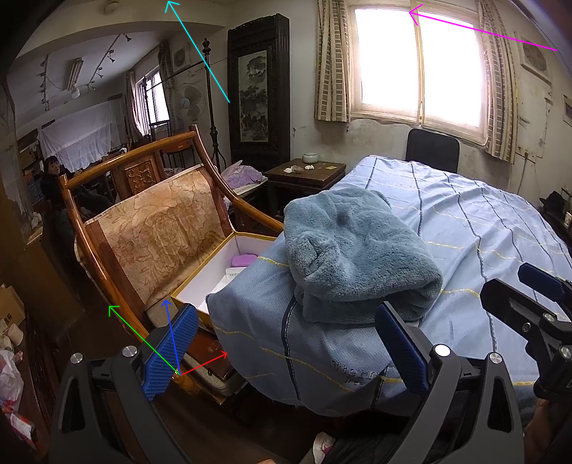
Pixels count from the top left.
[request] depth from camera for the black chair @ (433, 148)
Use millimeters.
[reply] The camera is 1251 millimetres from the black chair @ (433, 148).
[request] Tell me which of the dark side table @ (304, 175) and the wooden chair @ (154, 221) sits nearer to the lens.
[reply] The closer one is the wooden chair.
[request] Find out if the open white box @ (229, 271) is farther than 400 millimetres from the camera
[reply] yes
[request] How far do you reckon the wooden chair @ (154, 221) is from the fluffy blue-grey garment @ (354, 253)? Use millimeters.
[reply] My estimate is 589 millimetres.
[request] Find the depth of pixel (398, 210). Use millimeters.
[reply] Pixel (398, 210) sits about 476 millimetres away.
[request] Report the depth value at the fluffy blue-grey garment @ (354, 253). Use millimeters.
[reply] It's 237 millimetres away.
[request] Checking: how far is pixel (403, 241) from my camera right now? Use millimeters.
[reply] Its depth is about 225 millimetres.
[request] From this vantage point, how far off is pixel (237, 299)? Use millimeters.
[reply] Roughly 284 millimetres.
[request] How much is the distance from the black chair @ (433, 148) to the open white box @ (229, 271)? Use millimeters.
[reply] approx 1591 millimetres
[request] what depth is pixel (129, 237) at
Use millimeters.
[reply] Roughly 513 millimetres.
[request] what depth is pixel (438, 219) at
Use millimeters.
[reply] Depth: 438 millimetres.
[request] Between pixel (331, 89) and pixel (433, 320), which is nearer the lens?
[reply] Pixel (433, 320).
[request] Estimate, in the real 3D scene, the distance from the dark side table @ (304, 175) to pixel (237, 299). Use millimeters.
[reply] Estimated: 1357 millimetres.
